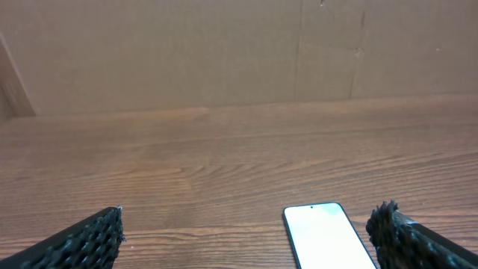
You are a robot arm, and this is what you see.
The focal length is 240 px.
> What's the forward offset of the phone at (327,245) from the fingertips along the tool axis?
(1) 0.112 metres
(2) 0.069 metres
(1)
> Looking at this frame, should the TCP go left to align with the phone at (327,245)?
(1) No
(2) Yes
(1)
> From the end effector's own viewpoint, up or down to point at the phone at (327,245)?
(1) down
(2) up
(1)
